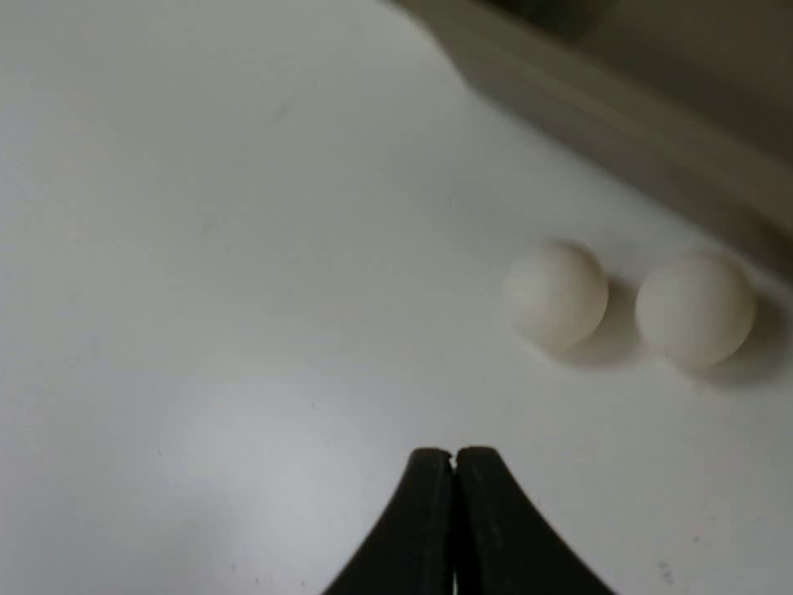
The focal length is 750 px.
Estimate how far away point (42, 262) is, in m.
0.38
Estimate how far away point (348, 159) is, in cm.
35.2
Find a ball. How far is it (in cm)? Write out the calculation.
Pixel: (557, 279)
Edge pixels: (511, 321), (602, 269)
Apparent span = sqrt((602 - 511)**2 + (321 - 269)**2) = 105 px
Actual span ~ 3.7 cm
Distance = focal length * actual span / apparent span = 750 * 3.7 / 105 = 26.4 cm
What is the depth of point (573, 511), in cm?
26.9
